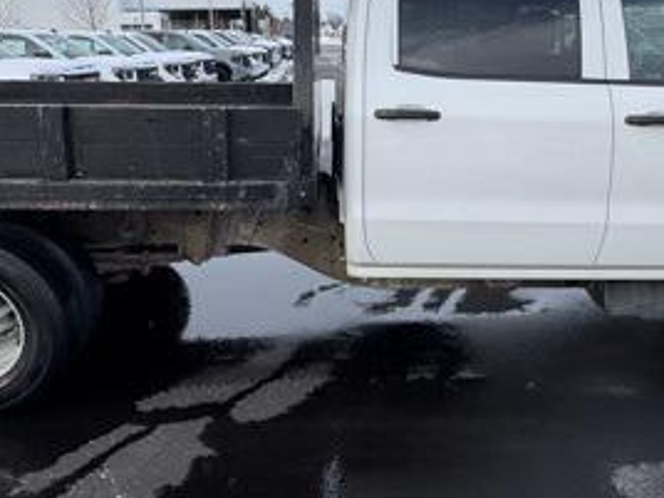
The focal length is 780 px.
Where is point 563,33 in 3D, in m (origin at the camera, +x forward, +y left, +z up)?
(3.69, -1.12, 1.05)

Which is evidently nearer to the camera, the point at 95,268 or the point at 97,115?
the point at 97,115

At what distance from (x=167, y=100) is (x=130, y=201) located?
6.73ft

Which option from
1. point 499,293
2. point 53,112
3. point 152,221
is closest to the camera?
point 53,112

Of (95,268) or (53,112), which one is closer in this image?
(53,112)

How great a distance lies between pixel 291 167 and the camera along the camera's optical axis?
357 centimetres

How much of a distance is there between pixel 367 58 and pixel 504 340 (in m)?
2.10

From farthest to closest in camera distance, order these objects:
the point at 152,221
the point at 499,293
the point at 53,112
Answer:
the point at 499,293 → the point at 152,221 → the point at 53,112

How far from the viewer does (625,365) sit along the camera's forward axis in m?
4.53

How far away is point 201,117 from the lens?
3.51 m

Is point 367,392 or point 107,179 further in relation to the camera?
point 367,392

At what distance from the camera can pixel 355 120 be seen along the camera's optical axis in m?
3.66

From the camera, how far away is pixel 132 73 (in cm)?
1777

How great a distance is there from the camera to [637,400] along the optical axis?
4.14m

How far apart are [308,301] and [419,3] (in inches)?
98.7

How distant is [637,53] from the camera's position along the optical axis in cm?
368

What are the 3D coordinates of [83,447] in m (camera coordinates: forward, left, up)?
(3.80, 1.18, -0.93)

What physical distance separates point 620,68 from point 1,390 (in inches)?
135

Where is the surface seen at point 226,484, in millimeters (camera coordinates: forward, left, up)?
(3478, 454, -1009)

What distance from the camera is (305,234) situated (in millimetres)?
4104

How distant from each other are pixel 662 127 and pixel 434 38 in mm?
1152

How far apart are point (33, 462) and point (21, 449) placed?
15 cm

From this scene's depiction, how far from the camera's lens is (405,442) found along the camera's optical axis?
3.78 m
